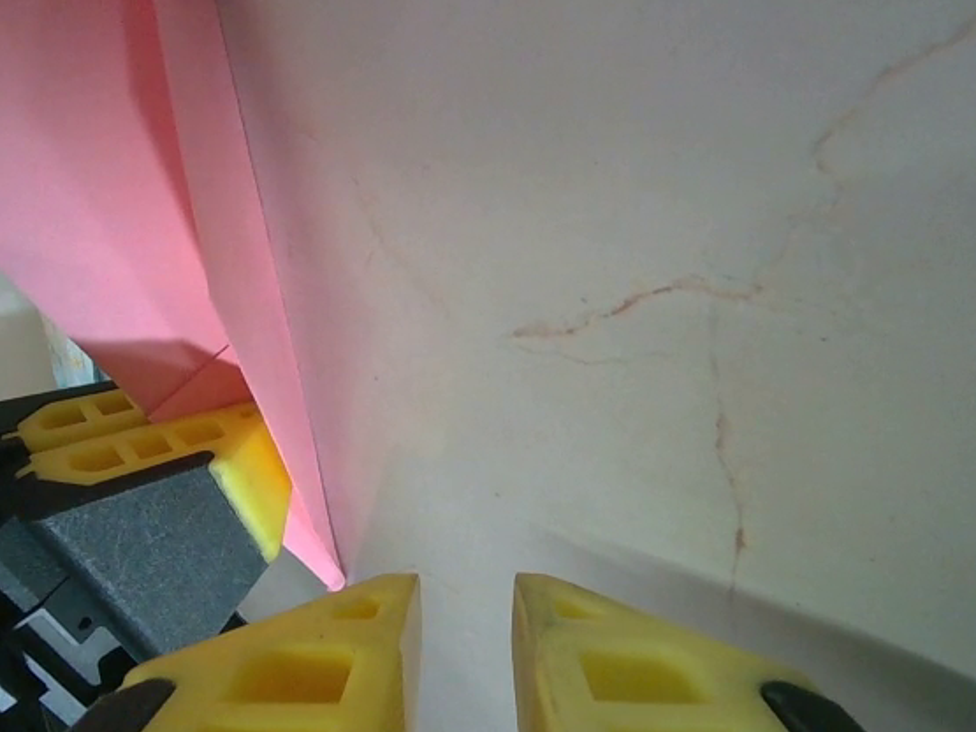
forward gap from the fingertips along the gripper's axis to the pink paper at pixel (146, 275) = 84 mm
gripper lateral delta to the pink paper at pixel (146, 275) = left: 75 mm
